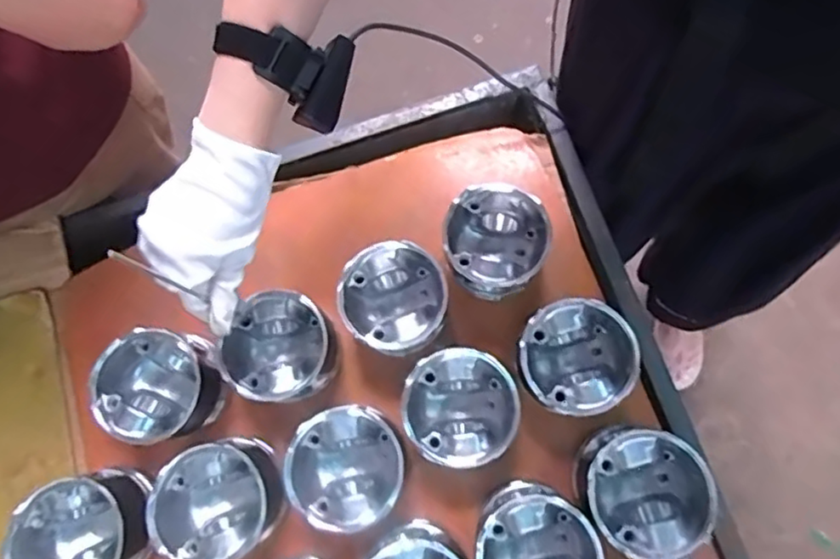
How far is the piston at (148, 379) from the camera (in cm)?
56.3
